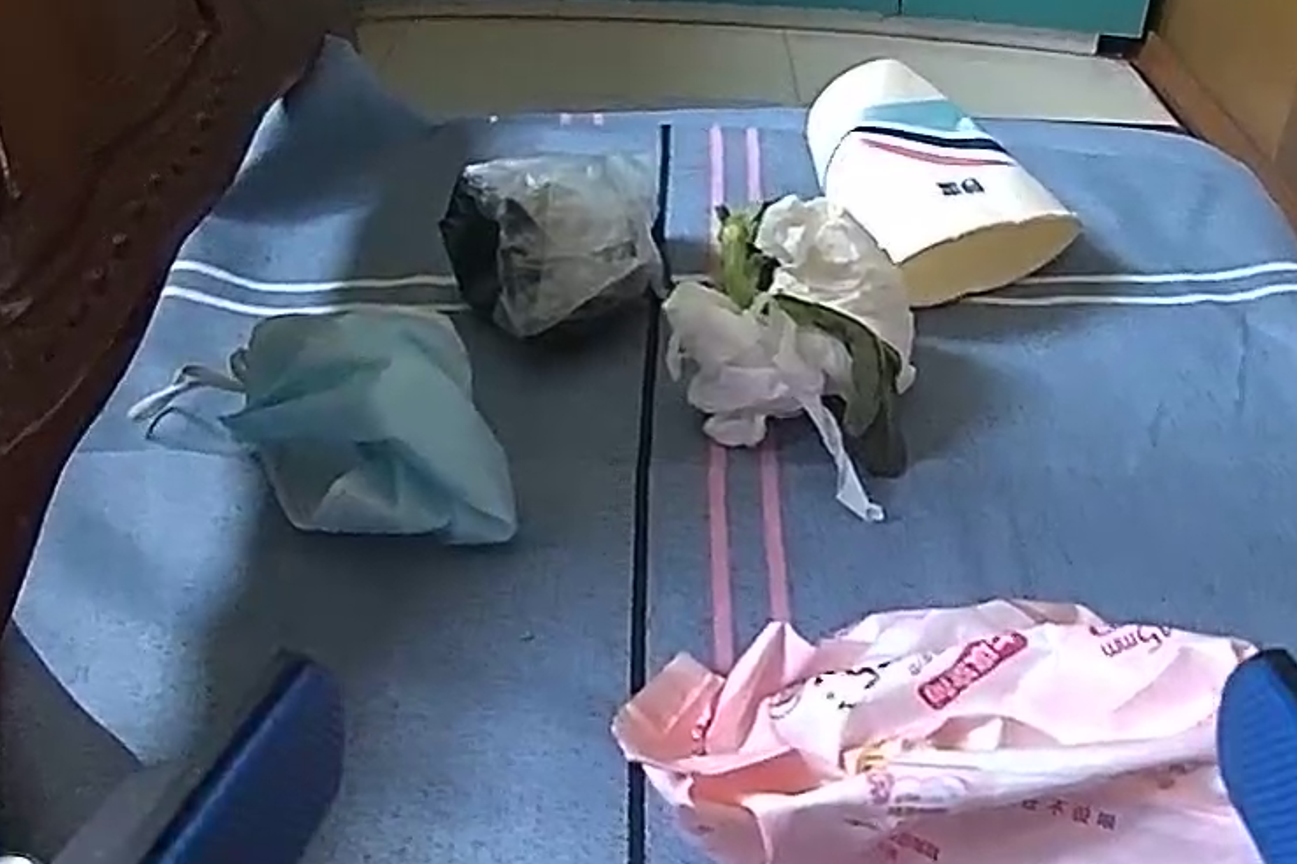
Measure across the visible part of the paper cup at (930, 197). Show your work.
Physical span ≈ 9.8 cm
Opposite edges: (822, 90), (1015, 282)
Span in the image = √((1015 − 822)² + (282 − 90)²) = 272 px
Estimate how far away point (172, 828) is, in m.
0.07
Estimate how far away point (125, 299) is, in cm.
23.1
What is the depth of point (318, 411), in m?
0.25
